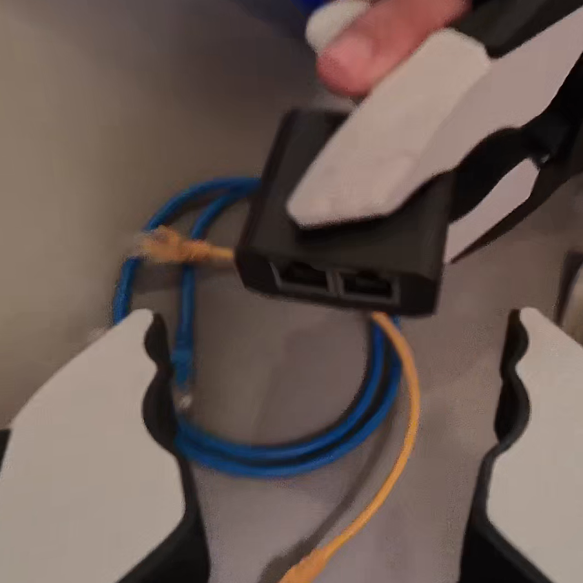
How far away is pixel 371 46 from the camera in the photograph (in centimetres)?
13.1

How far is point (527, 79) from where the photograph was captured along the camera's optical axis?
5.13 inches

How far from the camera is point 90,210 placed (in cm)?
27.1

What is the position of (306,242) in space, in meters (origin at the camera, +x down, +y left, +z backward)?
(-0.011, -0.004, -0.126)

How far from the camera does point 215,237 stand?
28.5 centimetres

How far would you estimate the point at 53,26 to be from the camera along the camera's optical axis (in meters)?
0.297

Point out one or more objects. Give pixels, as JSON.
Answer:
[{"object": "blue cord", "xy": [272, 454]}]

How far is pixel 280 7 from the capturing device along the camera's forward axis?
1.148 feet

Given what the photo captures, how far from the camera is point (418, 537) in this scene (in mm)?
263

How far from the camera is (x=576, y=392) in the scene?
89mm

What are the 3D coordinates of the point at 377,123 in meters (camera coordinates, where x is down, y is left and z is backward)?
(-0.037, -0.020, -0.121)
